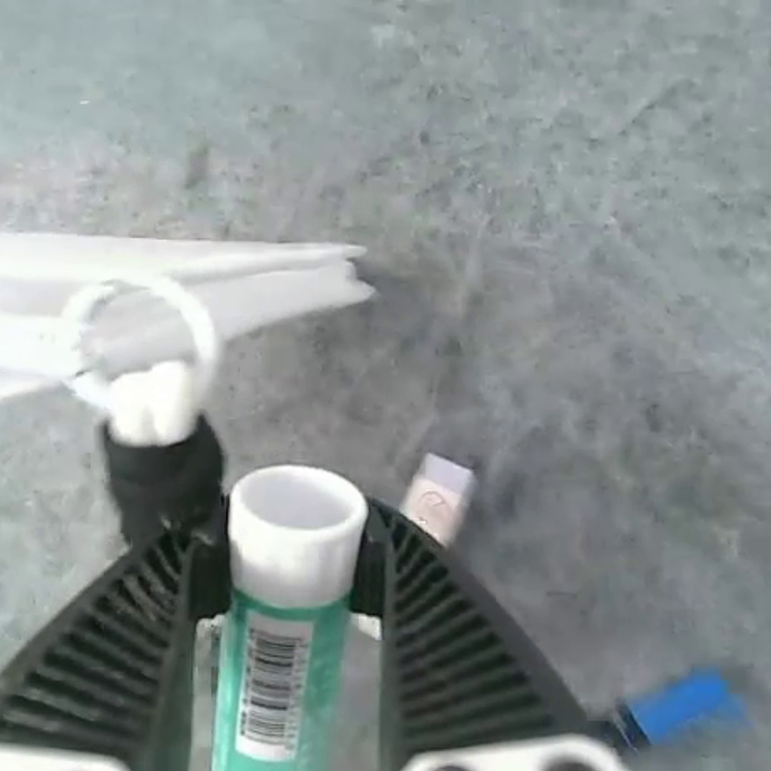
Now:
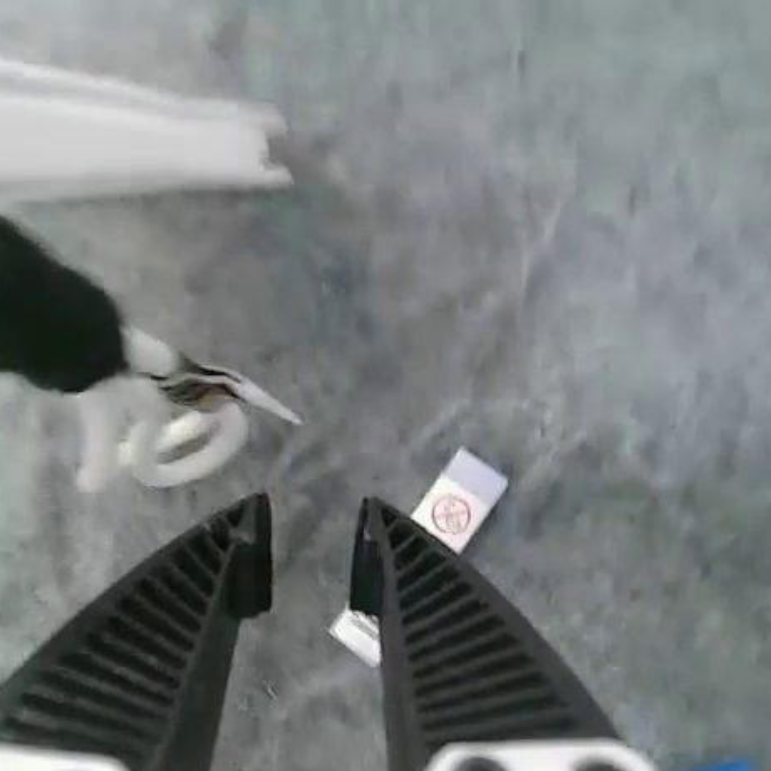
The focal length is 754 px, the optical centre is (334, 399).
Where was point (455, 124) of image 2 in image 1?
[391, 205]
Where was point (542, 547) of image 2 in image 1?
[516, 523]
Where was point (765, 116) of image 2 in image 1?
[639, 141]
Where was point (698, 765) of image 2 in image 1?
[684, 680]
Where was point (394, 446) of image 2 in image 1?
[383, 467]
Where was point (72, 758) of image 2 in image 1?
on the gripper
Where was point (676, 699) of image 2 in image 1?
[651, 626]
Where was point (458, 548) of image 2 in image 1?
[444, 541]
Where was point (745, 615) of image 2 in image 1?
[694, 543]
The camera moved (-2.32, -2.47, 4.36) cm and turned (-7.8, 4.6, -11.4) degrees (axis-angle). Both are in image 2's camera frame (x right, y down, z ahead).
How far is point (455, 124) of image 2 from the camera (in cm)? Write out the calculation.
Same point in image 1: (391, 205)
Lens distortion: small
Without the rotation = (391, 205) rotated by (7.8, -4.6, 11.4) degrees = (381, 103)
Parallax in x = 381 - 455 = -74 px
Pixels from centre = 381 - 334 = 47 px
Depth = (focal length * move right - pixels from centre * move ahead) / parallax = (754 * (-2.32) - 47 * 4.36) / (-74) = (-1749.28 - 204.92) / (-74) = -1954.2 / (-74) = 26.4 cm
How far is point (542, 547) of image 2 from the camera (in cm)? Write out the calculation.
Same point in image 1: (516, 523)
Lens distortion: small
Without the rotation = (516, 523) rotated by (7.8, -4.6, 11.4) degrees = (434, 445)
Parallax in x = 434 - 542 = -108 px
Pixels from centre = 434 - 334 = 100 px
Depth = (focal length * move right - pixels from centre * move ahead) / parallax = (754 * (-2.32) - 100 * 4.36) / (-108) = (-1749.28 - 436) / (-108) = -2185.28 / (-108) = 20.2 cm
